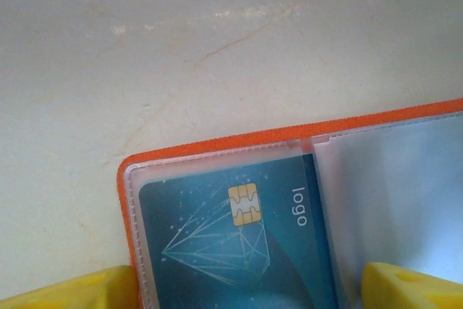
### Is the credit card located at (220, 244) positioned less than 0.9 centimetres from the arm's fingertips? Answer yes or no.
no

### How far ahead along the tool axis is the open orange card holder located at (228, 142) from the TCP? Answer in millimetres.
16 millimetres

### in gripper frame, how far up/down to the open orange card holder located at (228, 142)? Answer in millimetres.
up 39 millimetres

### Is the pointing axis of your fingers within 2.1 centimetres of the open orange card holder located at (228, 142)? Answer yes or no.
no

